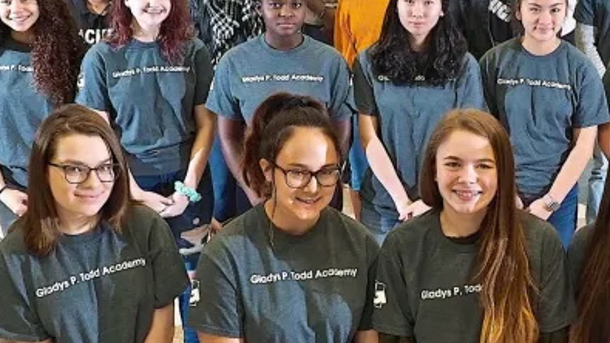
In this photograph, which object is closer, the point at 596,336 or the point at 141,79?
the point at 596,336

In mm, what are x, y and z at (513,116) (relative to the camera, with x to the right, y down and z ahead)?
(711, -187, 3432)

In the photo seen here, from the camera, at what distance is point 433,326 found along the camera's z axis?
87.5 inches

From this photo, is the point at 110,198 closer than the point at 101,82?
Yes

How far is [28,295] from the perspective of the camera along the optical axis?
2274 millimetres

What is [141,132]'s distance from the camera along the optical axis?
3.45m

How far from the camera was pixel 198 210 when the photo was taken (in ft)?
11.9

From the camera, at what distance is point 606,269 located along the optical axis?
2.17 metres

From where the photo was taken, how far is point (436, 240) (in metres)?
2.24

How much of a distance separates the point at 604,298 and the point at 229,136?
5.37ft

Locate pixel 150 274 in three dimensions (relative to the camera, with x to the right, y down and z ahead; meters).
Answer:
(-0.36, 0.24, 2.36)

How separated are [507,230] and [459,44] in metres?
1.31

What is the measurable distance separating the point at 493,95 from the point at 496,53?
149mm

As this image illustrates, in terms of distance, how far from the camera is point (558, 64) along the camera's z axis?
3.39 metres

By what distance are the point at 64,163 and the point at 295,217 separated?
519mm

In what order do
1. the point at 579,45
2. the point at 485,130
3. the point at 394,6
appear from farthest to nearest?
the point at 579,45 → the point at 394,6 → the point at 485,130

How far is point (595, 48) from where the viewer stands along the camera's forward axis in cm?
458

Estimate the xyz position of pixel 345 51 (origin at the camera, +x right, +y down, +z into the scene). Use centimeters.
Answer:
(17, -49, 418)

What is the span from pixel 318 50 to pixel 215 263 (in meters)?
1.40

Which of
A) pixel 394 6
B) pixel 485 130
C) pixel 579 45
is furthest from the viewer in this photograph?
pixel 579 45

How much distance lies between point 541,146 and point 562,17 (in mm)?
436

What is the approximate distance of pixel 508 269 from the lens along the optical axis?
216 cm
